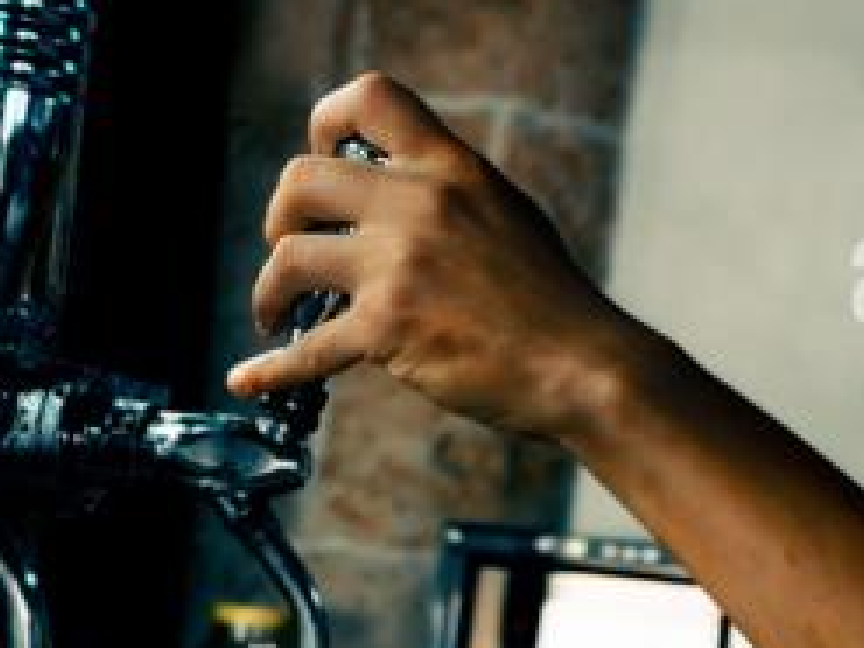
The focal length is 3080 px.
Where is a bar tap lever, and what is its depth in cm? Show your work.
Pixel: (313, 316)
Endpoints: (292, 432), (362, 138)
Size in the image = √((362 - 292)² + (432 - 138)²) = 302 px
Actual size ≈ 11.0 cm
Depth = focal length · actual size / size in the image = 3080 · 11.0 / 302 = 112.2 cm
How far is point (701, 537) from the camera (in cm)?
118.0
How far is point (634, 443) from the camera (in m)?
1.157
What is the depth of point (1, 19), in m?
1.039
